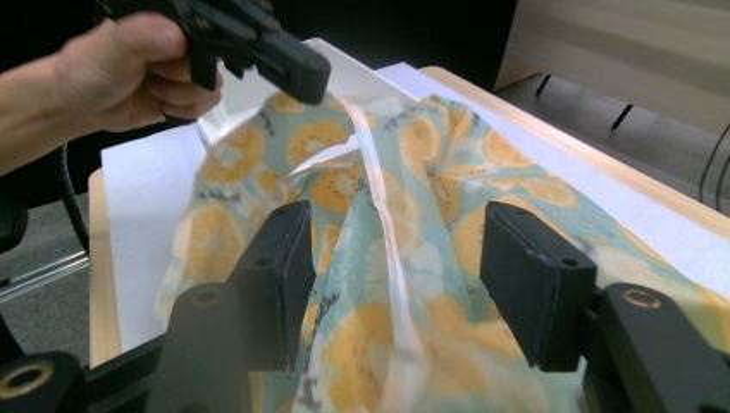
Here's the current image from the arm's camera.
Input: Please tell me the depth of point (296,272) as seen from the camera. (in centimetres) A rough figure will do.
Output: About 8 centimetres
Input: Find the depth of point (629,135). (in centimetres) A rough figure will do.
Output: About 160 centimetres
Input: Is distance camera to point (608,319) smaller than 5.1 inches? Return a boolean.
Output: True
